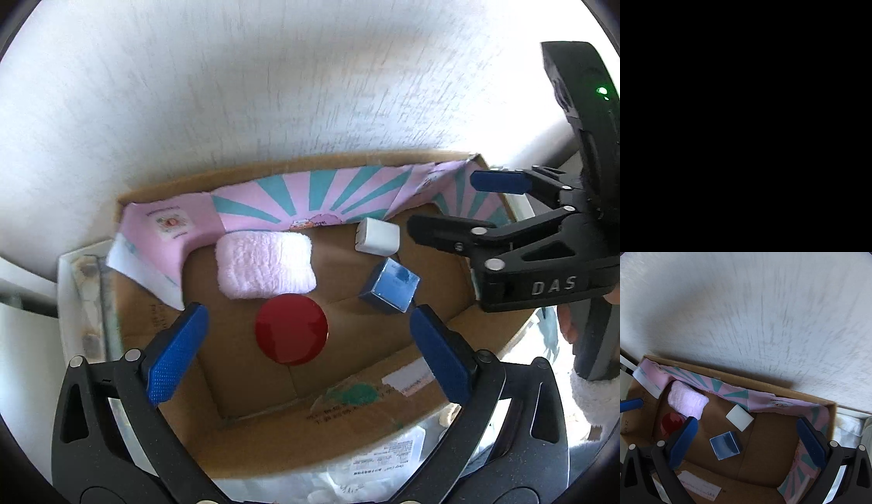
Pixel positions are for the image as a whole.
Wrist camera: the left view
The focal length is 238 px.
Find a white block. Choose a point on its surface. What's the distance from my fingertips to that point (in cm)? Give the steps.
Where the fingertips would meet: pixel (308, 306), depth ≈ 13.1 cm
White block: pixel (378, 235), depth ≈ 18.7 cm
Forward = object depth − fingertip depth = 18.7 − 13.1 = 5.6 cm
Right of the fingertips ≈ 5.6 cm
Down from the fingertips ≈ -4.2 cm
Total distance = √(forward² + right² + down²) = √(5.6² + 5.6² + (-4.2)²) = 9.0 cm
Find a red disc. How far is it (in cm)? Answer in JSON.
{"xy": [291, 329], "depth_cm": 14.3}
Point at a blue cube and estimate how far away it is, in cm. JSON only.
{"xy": [391, 286], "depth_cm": 17.3}
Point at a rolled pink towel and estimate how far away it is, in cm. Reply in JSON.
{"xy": [266, 266], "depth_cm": 16.2}
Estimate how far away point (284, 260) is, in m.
0.166
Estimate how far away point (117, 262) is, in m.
0.102
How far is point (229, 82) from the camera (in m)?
0.070
